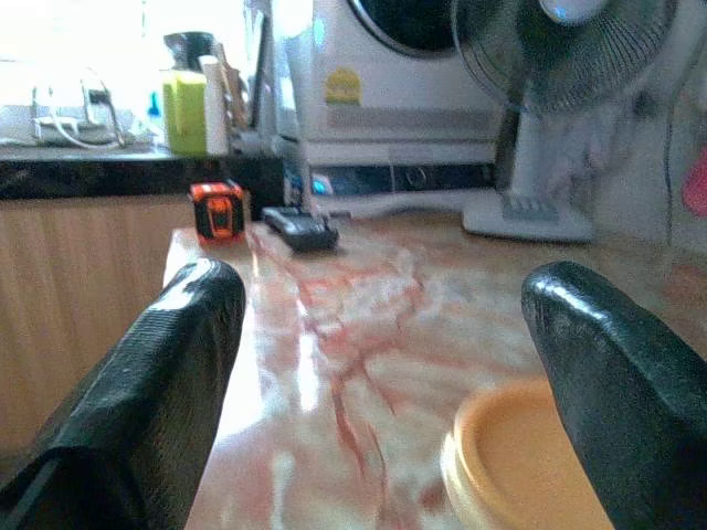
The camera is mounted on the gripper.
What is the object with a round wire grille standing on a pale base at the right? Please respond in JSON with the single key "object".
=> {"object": "electric fan"}
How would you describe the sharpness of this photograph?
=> The photograph is rather soft and grainy, with little fine detail visible.
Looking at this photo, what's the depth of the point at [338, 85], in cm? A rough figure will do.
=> 85 centimeters
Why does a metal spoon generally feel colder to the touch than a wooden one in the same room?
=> Metal conducts heat away from the skin more quickly than wood does.
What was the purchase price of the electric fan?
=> The purchase price of the fan cannot be determined from the photograph.
